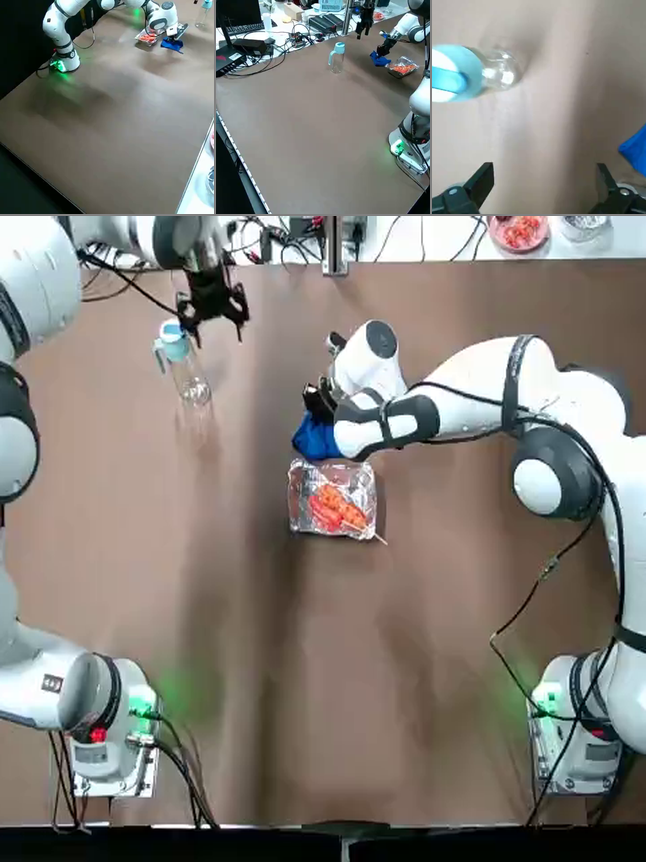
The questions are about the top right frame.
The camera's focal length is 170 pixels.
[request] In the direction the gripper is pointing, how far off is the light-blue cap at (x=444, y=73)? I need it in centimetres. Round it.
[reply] 2 cm.
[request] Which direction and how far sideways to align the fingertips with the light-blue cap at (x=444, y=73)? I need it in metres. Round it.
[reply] 0.10 m to the left.
